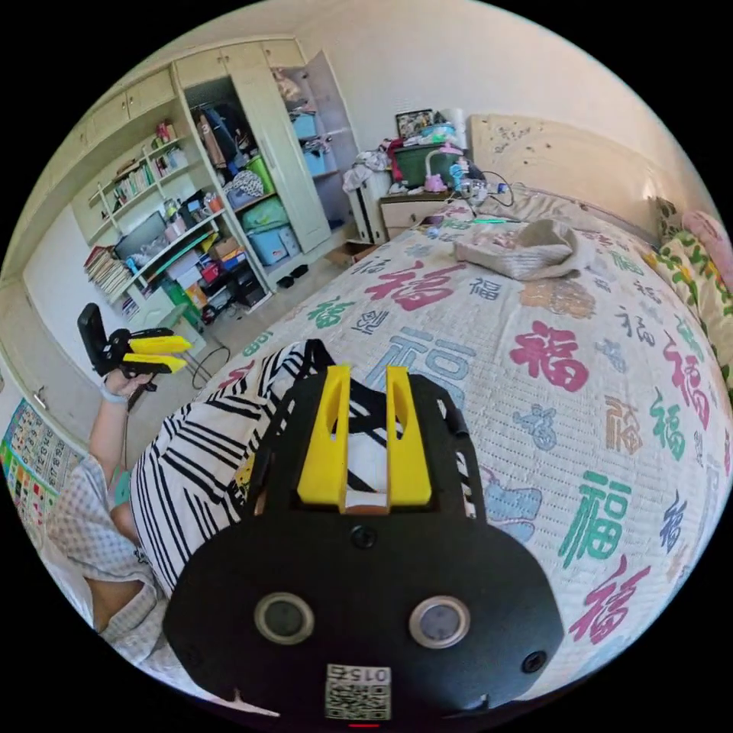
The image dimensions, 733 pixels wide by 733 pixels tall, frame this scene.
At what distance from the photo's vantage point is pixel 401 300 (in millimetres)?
429

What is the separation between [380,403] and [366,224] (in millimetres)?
1784

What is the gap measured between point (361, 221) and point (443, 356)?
1.75 metres

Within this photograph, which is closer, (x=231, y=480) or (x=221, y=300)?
(x=231, y=480)

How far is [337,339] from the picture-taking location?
40.3 cm

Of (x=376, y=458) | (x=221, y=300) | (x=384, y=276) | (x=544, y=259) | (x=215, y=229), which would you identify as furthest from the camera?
(x=221, y=300)

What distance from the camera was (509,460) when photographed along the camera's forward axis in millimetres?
195

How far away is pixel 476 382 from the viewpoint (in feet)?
0.89

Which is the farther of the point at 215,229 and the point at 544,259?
the point at 215,229

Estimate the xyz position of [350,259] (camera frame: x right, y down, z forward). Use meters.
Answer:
(-0.103, -0.859, 1.533)

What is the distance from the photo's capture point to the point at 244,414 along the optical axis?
1.139ft

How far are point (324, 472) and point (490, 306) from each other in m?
0.41

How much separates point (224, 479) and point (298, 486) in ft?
1.06

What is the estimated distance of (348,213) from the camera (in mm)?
2133

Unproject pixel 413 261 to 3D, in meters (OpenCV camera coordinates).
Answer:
(0.138, -0.305, 0.549)

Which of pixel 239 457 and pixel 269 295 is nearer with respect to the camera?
pixel 239 457

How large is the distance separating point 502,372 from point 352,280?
0.45 m

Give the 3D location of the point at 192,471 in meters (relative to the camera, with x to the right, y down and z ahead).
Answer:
(-0.310, 0.182, 0.289)

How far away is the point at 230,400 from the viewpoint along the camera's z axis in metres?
0.37

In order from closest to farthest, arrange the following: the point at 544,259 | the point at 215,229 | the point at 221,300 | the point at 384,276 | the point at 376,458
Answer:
the point at 376,458
the point at 544,259
the point at 384,276
the point at 215,229
the point at 221,300

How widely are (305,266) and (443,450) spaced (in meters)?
2.21

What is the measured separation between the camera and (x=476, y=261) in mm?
429

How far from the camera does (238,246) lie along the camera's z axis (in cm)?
146.2
